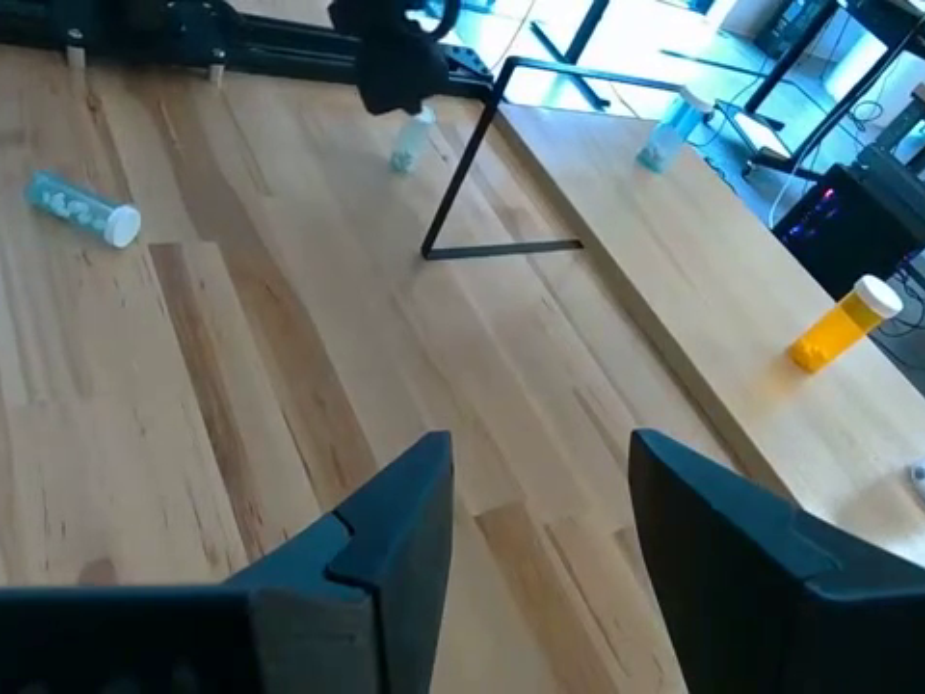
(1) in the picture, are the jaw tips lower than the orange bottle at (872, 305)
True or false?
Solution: True.
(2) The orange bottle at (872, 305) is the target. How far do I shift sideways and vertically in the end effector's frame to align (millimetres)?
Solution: 196 to the right and 41 down
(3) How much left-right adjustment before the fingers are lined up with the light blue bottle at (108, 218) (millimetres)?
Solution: 254 to the left
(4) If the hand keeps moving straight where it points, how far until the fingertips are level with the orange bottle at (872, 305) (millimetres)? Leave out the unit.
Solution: 231
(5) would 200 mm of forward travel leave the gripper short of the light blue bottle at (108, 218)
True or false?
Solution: True.
